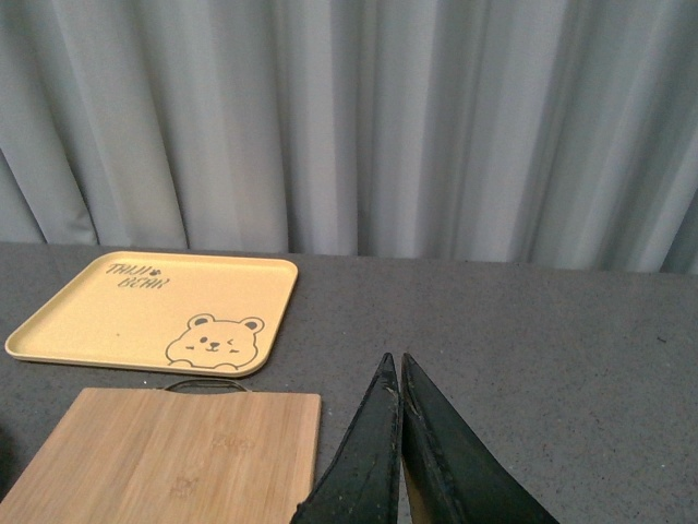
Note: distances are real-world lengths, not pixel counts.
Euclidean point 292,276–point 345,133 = 21.6 centimeters
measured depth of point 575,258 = 67.4 centimeters
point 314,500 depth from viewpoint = 6.0 centimeters
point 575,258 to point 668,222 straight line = 13.3 centimeters
